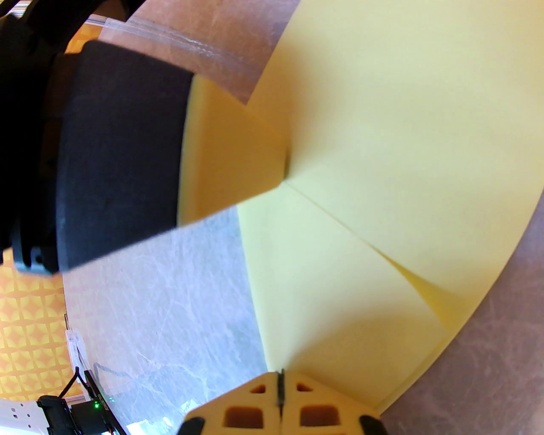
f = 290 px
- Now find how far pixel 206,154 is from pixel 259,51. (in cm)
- 6.5 centimeters
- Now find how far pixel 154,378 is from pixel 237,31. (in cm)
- 21.3 centimeters
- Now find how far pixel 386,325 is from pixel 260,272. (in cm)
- 4.6 centimeters
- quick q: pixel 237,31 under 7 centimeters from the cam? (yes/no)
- No
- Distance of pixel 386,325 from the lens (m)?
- 0.069 meters
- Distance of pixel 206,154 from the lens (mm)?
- 62 millimeters
